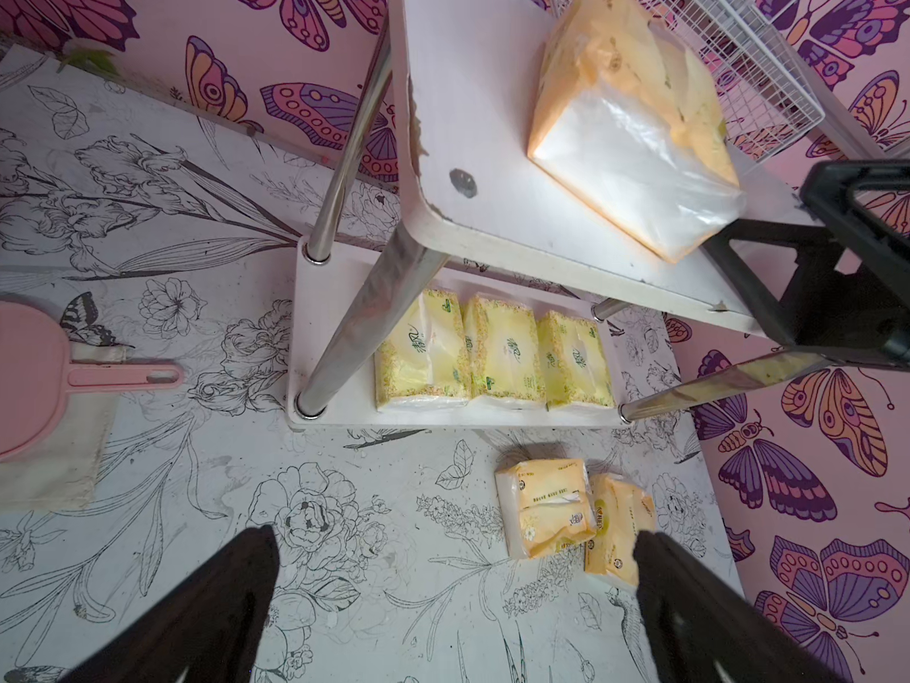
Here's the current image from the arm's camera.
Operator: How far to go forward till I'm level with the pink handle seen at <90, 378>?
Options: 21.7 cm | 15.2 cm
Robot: 21.7 cm
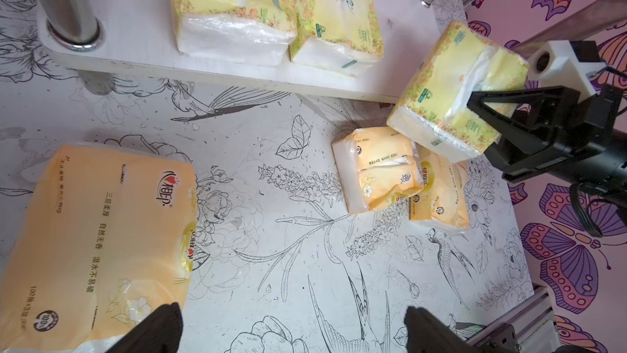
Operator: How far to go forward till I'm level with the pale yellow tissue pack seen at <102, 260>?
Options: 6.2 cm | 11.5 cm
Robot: 6.2 cm
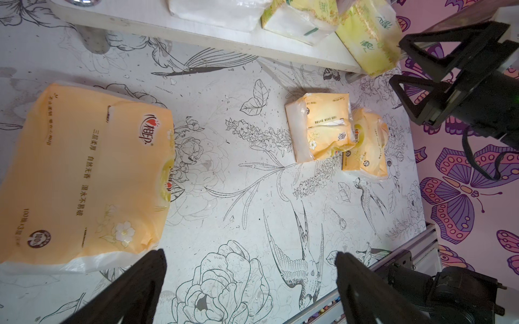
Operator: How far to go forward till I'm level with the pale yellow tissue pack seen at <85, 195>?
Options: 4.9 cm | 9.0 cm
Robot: 4.9 cm
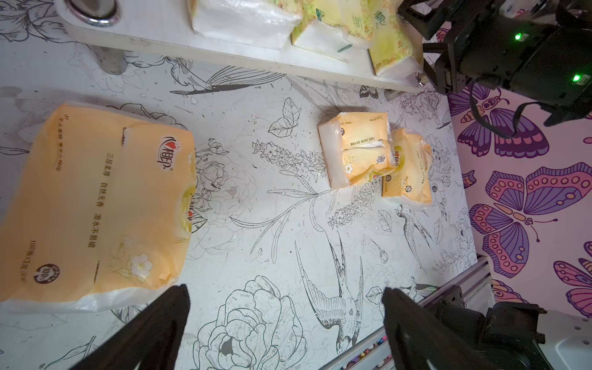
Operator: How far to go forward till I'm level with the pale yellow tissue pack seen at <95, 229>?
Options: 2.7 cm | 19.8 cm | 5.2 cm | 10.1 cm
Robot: 5.2 cm
